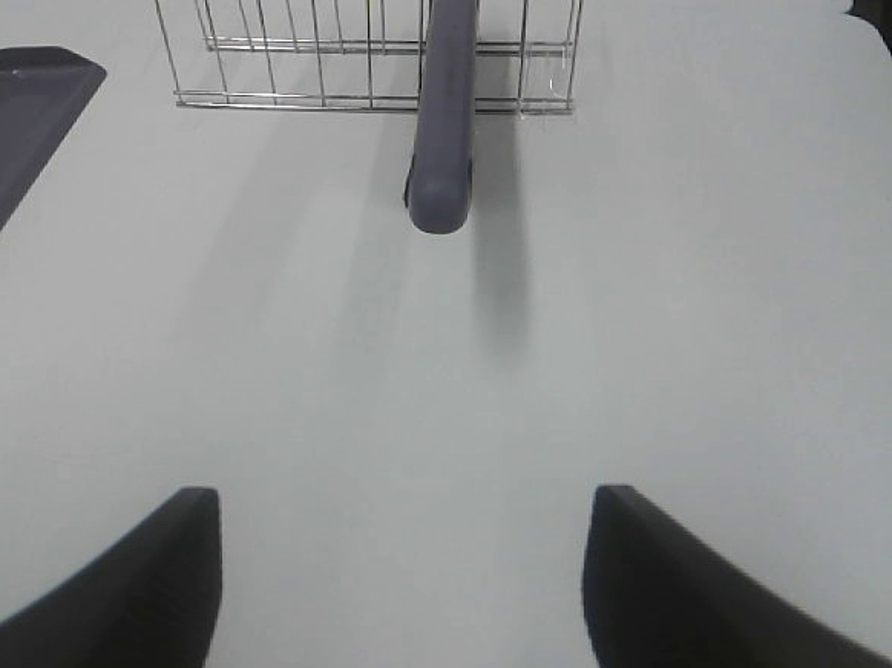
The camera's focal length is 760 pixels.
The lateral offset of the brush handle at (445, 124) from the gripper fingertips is 2.5 cm to the right.
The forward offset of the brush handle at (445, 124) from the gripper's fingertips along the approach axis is 25.9 cm.
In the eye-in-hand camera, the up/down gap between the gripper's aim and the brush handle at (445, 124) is 4.0 cm up.
